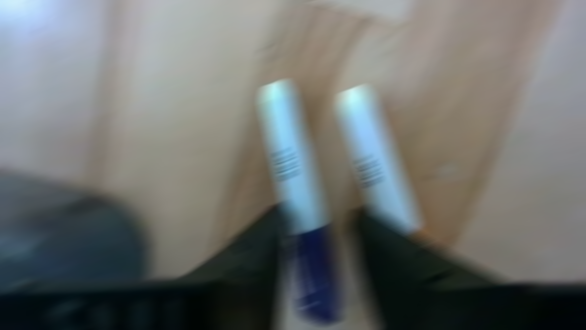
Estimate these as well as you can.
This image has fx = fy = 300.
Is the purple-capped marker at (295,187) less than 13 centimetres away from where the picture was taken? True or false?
True
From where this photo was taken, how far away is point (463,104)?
Roughly 9.7 centimetres
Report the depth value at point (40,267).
Roughly 11.0 centimetres
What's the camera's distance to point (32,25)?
Roughly 10.7 centimetres
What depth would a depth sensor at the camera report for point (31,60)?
Roughly 11.0 centimetres
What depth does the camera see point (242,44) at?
Roughly 10.1 centimetres
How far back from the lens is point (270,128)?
Roughly 9.9 centimetres
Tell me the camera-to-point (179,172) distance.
Roughly 11.2 centimetres
